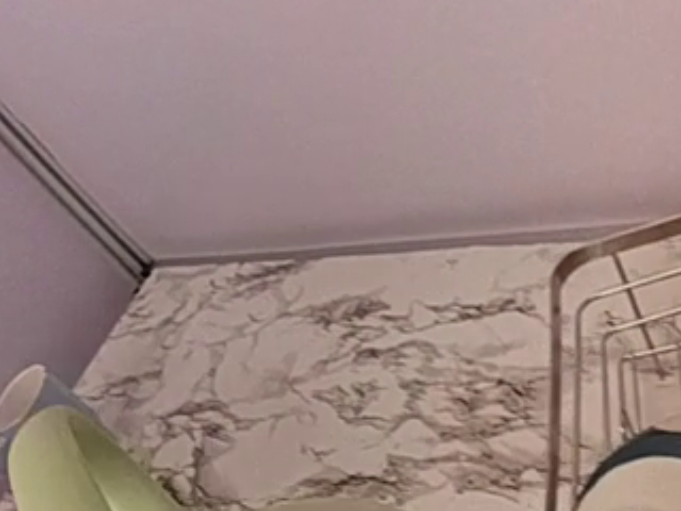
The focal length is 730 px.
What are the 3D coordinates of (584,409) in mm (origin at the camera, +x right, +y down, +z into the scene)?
(161, 101, 459)

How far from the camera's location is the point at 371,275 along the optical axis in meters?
0.690

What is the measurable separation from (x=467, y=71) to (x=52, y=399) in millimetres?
484

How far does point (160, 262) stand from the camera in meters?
1.008

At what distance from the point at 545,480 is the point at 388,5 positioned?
1.106 ft

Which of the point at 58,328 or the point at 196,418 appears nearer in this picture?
the point at 196,418

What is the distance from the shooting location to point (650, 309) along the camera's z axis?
0.482 metres

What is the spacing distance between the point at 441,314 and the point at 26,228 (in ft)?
1.961

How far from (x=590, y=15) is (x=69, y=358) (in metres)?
0.794

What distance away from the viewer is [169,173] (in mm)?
813

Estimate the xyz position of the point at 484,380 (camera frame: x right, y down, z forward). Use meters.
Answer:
(0.105, 0.091, 0.525)

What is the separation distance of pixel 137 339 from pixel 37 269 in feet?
0.618

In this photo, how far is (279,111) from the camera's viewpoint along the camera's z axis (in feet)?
2.111

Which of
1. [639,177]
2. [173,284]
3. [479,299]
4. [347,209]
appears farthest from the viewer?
[173,284]

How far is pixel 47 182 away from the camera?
93.2 centimetres

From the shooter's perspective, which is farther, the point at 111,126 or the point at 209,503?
the point at 111,126

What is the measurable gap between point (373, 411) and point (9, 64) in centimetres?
58.0

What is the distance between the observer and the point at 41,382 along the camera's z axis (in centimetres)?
69.9

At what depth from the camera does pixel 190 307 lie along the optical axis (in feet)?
2.761

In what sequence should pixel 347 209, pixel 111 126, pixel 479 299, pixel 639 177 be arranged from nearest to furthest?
pixel 639 177, pixel 479 299, pixel 347 209, pixel 111 126

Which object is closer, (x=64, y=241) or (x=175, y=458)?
(x=175, y=458)

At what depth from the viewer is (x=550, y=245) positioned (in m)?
0.583

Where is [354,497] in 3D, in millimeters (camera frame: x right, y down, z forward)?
(11, 175, 515)
